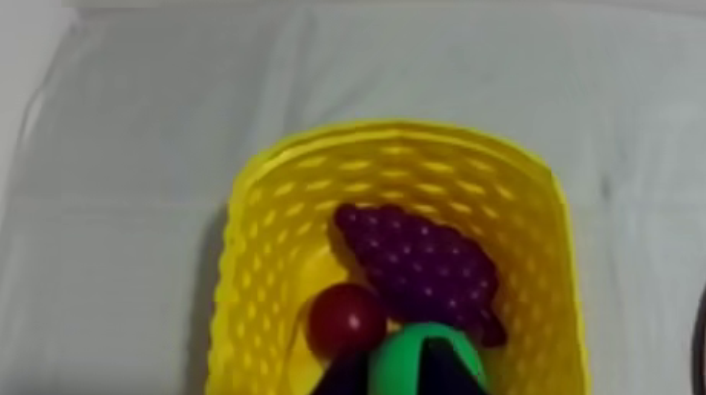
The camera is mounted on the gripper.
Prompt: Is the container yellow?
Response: Yes, it's yellow.

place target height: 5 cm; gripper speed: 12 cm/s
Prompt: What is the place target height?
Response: The place target height is 5 cm.

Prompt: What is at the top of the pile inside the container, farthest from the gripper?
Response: It is a bunch of purple toy grapes.

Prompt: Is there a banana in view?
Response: No, there is no banana in view.

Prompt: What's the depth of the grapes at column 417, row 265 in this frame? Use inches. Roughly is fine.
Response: 14 in

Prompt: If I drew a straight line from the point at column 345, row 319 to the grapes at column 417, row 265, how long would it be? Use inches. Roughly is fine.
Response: 2 in

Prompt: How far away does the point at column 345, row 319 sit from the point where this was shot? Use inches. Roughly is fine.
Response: 14 in

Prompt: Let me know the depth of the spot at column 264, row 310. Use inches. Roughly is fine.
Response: 14 in

